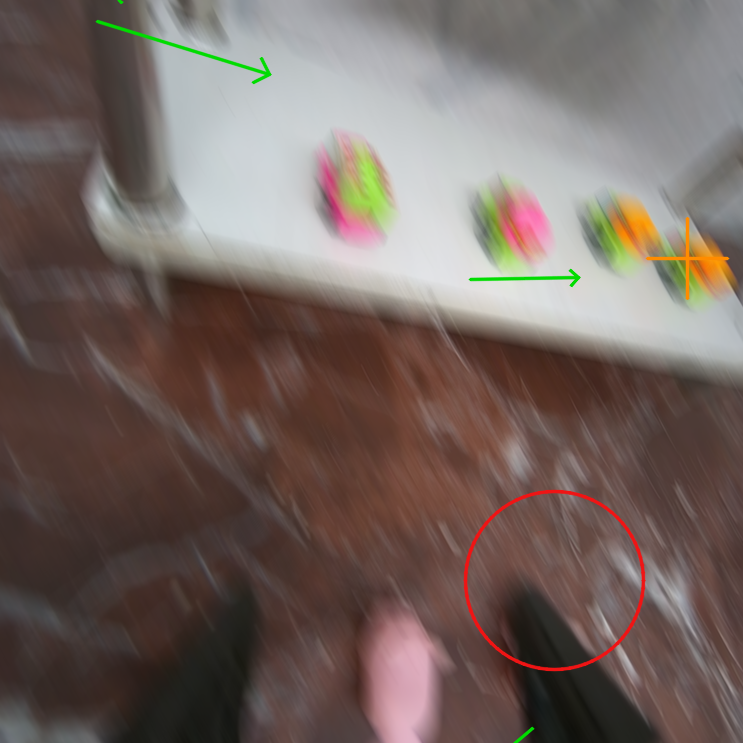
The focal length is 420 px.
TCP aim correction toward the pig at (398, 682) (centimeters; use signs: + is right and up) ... [0.5, -10.0]
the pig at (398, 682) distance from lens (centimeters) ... 17.4
